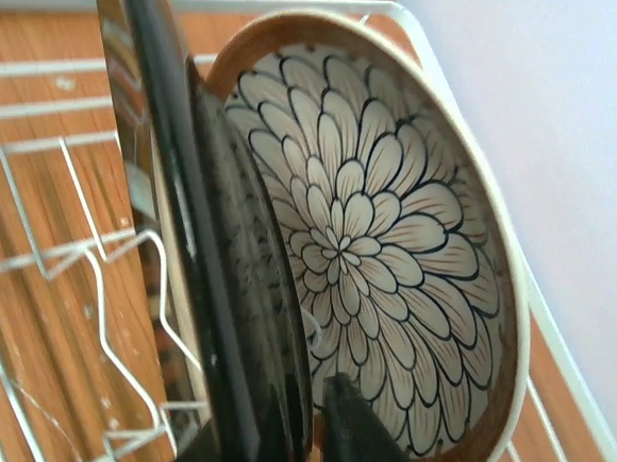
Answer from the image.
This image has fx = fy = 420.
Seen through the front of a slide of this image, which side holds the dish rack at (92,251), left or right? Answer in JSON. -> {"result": "left"}
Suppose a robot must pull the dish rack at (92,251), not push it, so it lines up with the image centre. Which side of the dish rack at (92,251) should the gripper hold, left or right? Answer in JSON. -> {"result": "right"}
